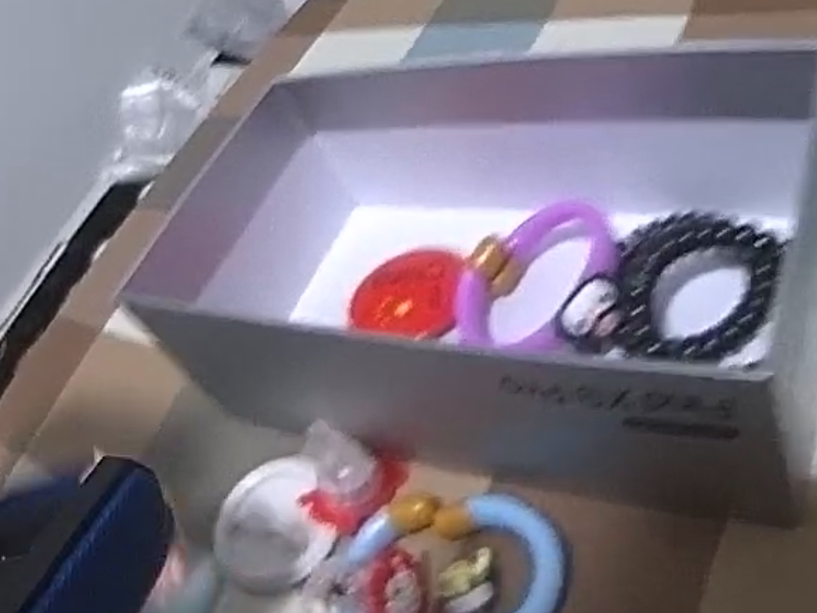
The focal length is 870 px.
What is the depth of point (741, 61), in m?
0.21
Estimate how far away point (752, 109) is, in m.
0.22
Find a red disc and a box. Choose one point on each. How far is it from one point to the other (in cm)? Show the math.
Red disc: pixel (404, 295), depth: about 26.8 cm
Box: pixel (342, 174), depth: about 30.7 cm
Difference across the image: about 4.9 cm
Depth difference = 30.7 - 26.8 = 3.9 cm
Total distance = sqrt(difference across the image^2 + depth difference^2) = sqrt(4.9^2 + 3.9^2) = 6.3 cm
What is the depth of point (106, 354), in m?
0.31
